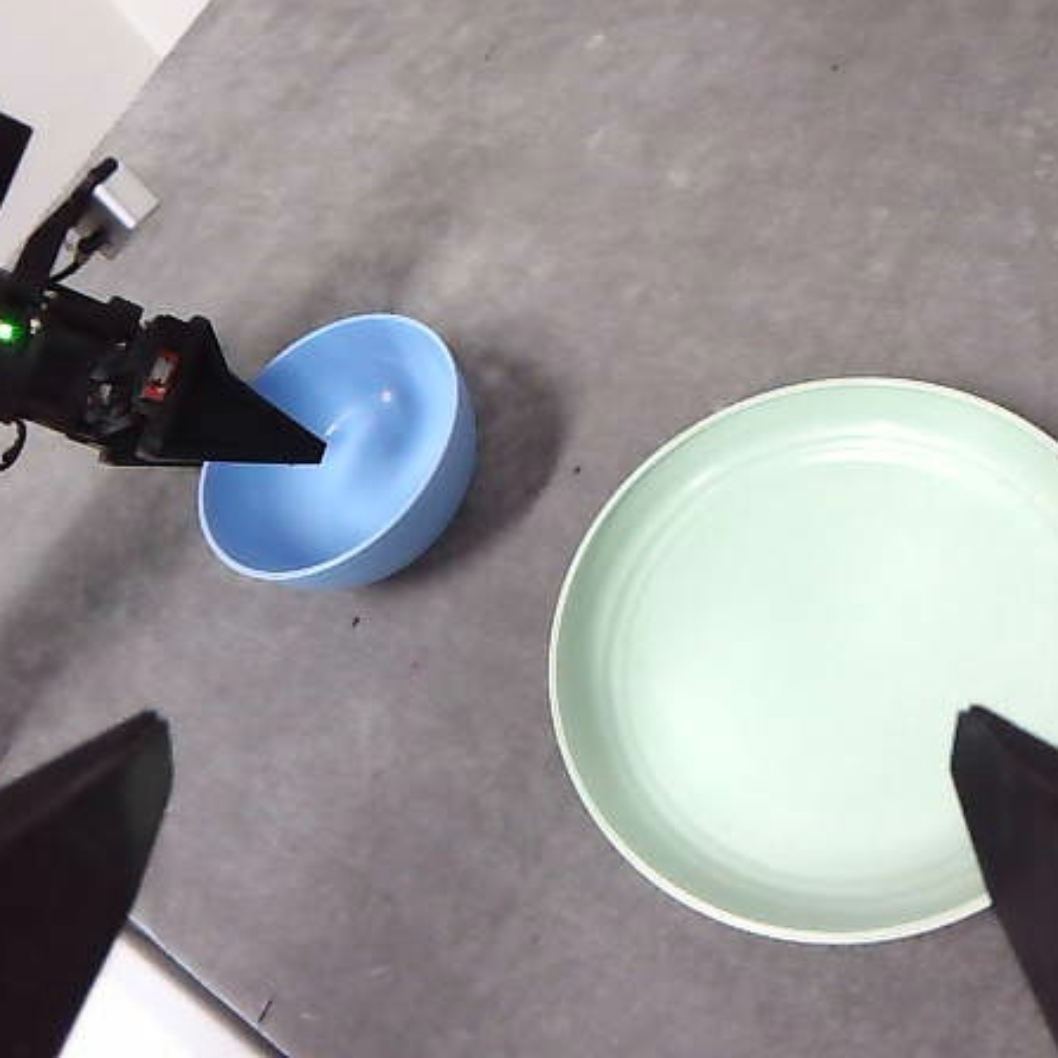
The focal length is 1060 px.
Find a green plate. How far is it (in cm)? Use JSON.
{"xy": [855, 559], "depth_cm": 38.7}
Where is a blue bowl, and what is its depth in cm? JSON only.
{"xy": [370, 382], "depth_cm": 51.0}
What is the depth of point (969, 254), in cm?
43.2
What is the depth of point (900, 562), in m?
0.38
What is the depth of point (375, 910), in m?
0.41
